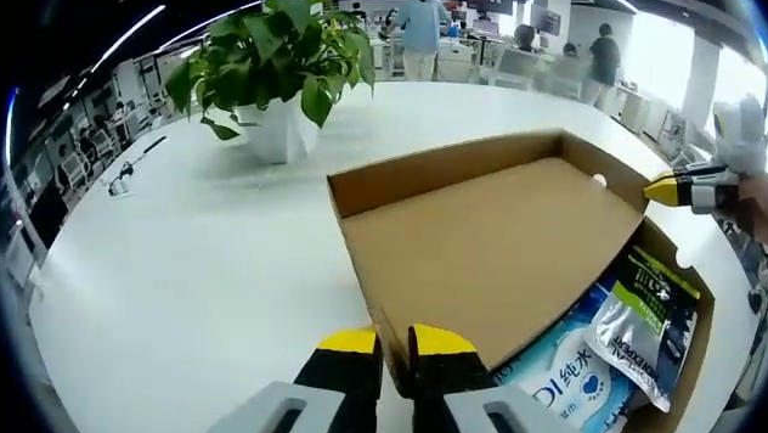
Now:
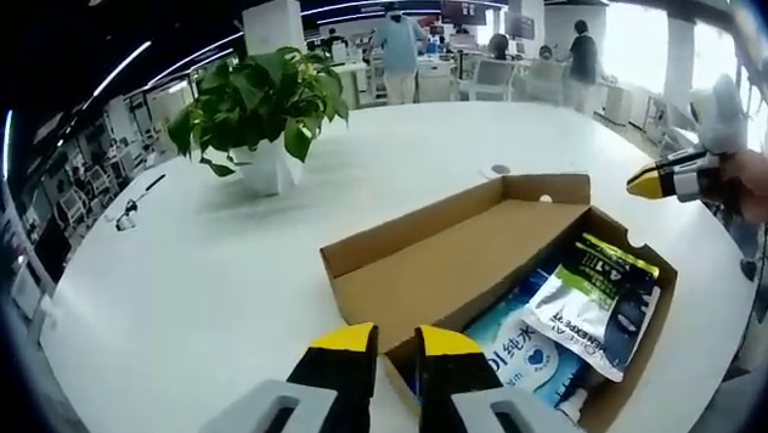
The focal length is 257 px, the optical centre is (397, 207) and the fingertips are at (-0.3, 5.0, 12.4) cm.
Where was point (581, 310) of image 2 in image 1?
[637, 334]
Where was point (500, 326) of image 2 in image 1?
[556, 348]
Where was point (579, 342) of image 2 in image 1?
[636, 369]
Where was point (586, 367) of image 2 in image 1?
[633, 394]
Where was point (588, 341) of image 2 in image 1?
[643, 368]
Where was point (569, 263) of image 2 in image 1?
[625, 278]
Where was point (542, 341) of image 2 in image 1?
[598, 366]
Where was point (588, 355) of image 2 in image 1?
[644, 384]
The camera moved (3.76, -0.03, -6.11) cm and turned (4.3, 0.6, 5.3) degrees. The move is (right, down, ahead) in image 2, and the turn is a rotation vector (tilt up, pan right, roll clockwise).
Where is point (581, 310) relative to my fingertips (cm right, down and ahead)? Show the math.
In image 1: (637, 334)
Lens distortion: too large to triangulate
Depth by eye ≈ 17.3 cm
Right of the camera ≈ 16.6 cm
Down from the camera ≈ 9.3 cm
Offset = (right, down, depth) − fingertips = (16.6, 9.3, 17.3) − (-0.3, 5.0, 12.4) = (16.9, 4.3, 4.9) cm
Would closing now pinch that exact spot? no
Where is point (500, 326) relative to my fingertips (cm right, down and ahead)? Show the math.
In image 1: (556, 348)
Lens distortion: too large to triangulate
Depth by eye ≈ 19.7 cm
Right of the camera ≈ 9.1 cm
Down from the camera ≈ 10.6 cm
Offset = (right, down, depth) − fingertips = (9.1, 10.6, 19.7) − (-0.3, 5.0, 12.4) = (9.4, 5.6, 7.3) cm
Would closing now pinch that exact spot? no
